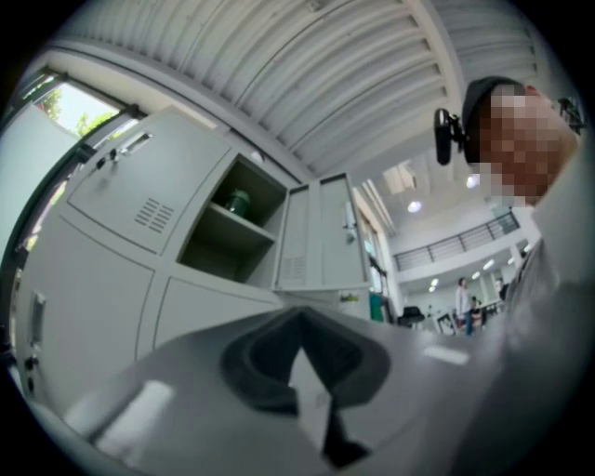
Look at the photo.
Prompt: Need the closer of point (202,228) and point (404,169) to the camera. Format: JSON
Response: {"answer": "point (202,228)"}

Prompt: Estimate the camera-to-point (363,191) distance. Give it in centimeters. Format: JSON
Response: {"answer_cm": 436}

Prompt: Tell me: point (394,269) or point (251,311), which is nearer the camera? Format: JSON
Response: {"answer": "point (251,311)"}

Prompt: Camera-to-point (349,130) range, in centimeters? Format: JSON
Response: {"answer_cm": 118}

